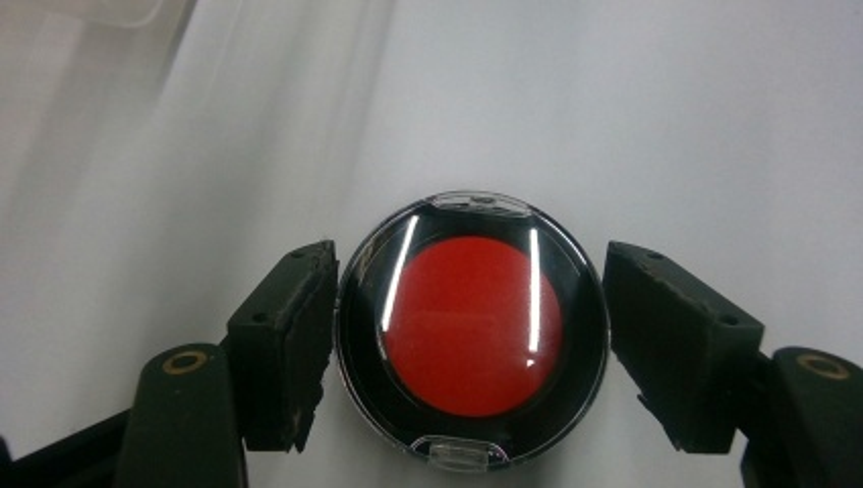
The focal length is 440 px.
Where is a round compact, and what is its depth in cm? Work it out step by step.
Location: (471, 318)
Endpoints: (336, 331), (607, 331)
Size in the image = 607 - 336 = 271 px
Actual size: about 5.2 cm
Distance from the camera = focal length * actual size / size in the image = 440 * 5.2 / 271 = 8.4 cm
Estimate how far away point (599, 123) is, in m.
0.13
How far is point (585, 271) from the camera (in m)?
0.09
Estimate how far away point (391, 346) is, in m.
0.09
